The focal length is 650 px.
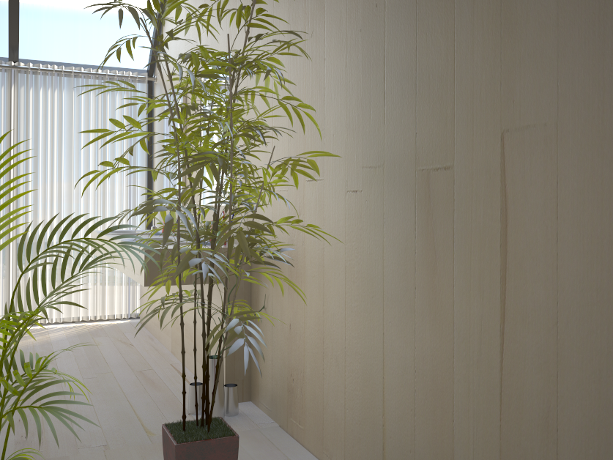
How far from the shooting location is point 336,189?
2395mm

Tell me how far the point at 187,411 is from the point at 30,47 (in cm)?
1365

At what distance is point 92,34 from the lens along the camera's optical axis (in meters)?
14.8

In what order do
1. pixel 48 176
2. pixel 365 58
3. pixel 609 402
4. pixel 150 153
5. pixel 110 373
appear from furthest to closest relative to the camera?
pixel 150 153
pixel 48 176
pixel 110 373
pixel 365 58
pixel 609 402

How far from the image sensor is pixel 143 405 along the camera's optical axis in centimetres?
321

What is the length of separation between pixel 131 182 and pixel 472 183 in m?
4.25

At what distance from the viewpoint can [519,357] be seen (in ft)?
5.05

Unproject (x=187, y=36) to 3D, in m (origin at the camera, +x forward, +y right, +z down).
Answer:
(4.47, -0.84, -1.35)

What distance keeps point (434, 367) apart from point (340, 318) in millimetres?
579

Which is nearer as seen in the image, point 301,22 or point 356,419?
point 356,419

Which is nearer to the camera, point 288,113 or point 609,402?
point 609,402

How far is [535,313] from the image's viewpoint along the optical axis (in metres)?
1.49

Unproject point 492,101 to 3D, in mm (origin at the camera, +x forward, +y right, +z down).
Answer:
(1606, 464, -321)

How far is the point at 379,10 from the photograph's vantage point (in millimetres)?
2097

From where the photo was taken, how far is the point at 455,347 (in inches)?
69.4

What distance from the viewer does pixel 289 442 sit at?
2730 mm

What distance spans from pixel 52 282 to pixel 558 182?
4.56 ft

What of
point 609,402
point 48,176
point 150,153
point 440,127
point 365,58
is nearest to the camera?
point 609,402

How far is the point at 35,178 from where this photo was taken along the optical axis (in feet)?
16.8

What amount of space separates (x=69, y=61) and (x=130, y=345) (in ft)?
39.2

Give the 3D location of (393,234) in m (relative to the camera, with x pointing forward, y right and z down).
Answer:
(2.04, 0.27, 0.01)

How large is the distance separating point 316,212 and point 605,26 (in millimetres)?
1428

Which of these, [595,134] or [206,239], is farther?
[206,239]
